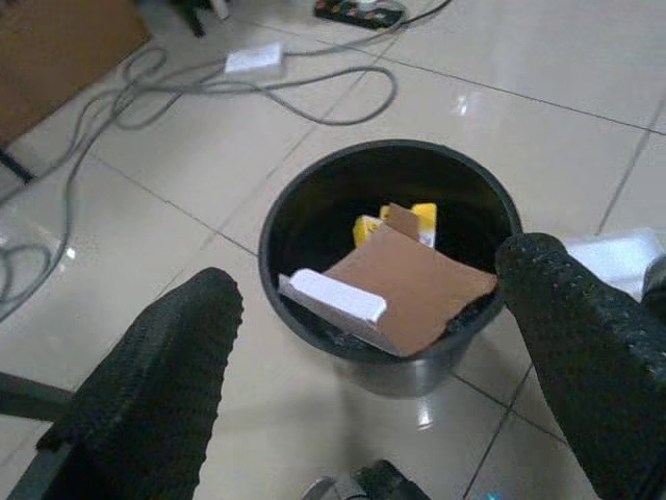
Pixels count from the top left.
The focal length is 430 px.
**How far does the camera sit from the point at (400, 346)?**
354mm

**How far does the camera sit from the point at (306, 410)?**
609mm

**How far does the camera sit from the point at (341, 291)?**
338mm

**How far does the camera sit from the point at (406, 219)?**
494mm

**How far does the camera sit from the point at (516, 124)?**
818mm

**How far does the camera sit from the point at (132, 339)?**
70mm

